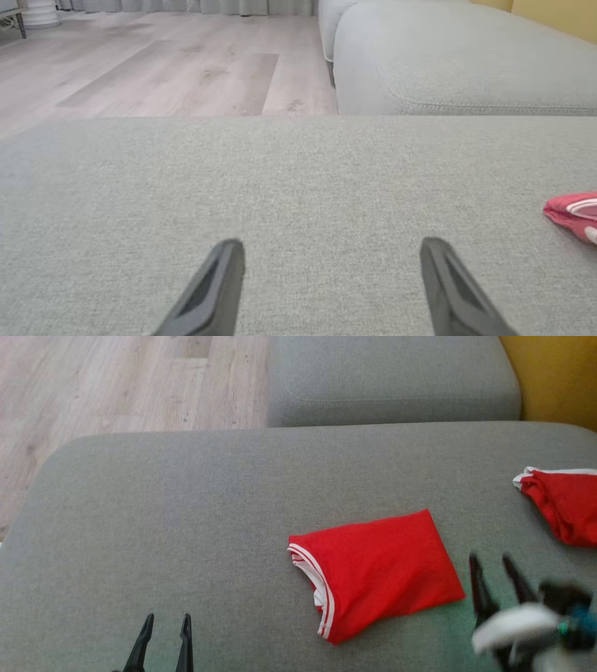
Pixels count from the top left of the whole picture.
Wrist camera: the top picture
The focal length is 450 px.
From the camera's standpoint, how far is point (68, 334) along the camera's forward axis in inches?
7.98

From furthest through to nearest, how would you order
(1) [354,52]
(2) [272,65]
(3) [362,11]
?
(2) [272,65]
(3) [362,11]
(1) [354,52]

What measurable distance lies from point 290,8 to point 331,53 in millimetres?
2014

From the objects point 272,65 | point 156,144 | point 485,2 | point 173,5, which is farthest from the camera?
point 173,5

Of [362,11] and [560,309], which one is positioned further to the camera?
[362,11]

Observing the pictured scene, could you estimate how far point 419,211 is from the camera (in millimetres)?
281

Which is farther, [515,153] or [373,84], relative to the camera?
[373,84]

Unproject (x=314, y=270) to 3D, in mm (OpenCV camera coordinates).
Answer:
(8, 54, 234)

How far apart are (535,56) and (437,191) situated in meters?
0.601

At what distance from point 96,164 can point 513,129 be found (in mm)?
364

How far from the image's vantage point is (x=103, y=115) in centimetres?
156.2

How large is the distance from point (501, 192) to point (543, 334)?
0.124 meters

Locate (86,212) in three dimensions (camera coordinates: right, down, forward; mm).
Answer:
(-134, 29, 295)

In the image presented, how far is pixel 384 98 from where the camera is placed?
72.3 cm

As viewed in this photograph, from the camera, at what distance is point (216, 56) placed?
232.6cm

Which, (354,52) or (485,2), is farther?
(485,2)

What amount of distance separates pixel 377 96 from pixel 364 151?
1.328ft

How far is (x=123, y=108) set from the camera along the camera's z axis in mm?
1636

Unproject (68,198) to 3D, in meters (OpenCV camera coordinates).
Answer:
(-0.155, 0.021, 0.313)

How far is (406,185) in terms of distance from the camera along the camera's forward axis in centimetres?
31.0

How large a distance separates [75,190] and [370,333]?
236 mm

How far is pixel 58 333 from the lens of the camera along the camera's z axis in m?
0.203

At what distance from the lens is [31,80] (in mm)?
1941
